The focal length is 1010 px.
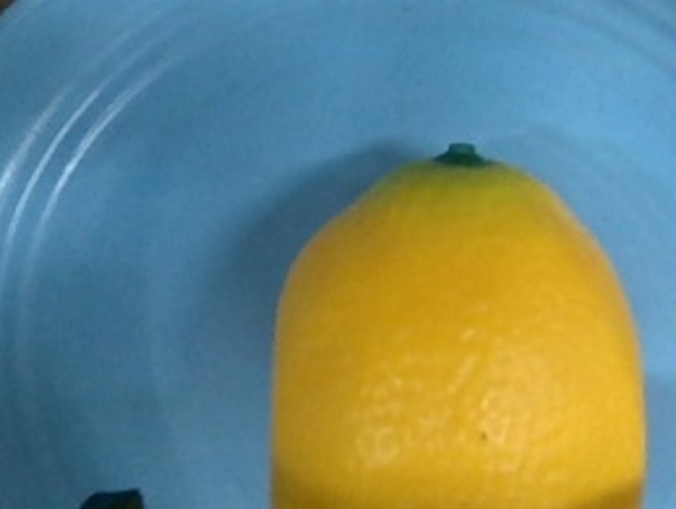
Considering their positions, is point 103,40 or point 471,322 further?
point 103,40

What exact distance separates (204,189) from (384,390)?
0.210ft

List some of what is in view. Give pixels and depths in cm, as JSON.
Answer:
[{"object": "blue plate", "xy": [37, 264], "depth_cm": 19.6}, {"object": "yellow lemon", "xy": [455, 408], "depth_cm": 14.0}]

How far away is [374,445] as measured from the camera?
0.469 feet

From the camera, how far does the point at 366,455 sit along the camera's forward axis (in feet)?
0.470

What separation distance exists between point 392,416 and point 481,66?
0.214 feet

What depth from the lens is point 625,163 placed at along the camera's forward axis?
175 mm

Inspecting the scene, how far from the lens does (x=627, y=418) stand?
5.76 inches

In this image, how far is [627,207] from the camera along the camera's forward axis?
0.583 feet

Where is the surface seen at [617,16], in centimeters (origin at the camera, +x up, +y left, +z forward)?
(4.0, -4.7, 16.5)

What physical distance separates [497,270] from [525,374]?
0.015 meters

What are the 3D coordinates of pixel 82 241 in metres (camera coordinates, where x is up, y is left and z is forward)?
(0.003, 0.045, 0.195)

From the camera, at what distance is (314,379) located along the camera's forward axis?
0.150m

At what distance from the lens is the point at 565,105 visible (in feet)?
0.567

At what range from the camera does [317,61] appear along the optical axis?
0.177 metres

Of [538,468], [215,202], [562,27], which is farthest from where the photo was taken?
[215,202]
